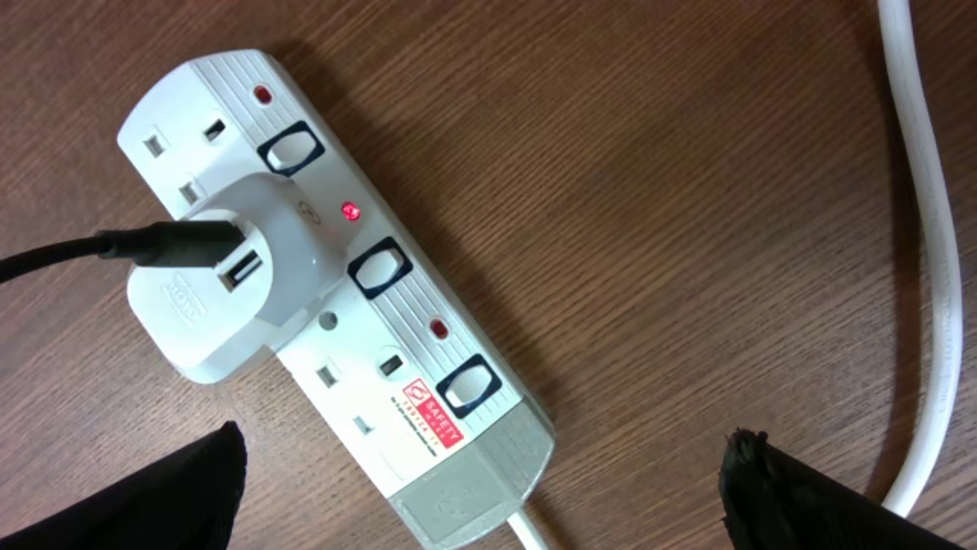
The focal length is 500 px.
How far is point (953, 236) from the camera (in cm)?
17.2
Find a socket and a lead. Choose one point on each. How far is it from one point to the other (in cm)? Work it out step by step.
Socket: pixel (382, 330), depth ≈ 18.1 cm
Lead: pixel (939, 229), depth ≈ 17.2 cm
Gap across the image ≈ 20.0 cm
Depth gap = 18.1 - 17.2 = 0.9 cm
Distance = √(gap across the image² + depth gap²) = √(20.0² + 0.9²) = 20.0 cm
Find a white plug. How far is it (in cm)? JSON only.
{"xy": [229, 291], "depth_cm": 15.1}
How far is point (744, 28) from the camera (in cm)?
17.9
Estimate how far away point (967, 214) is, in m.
0.174
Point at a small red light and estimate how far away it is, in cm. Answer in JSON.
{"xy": [351, 213], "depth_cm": 18.3}
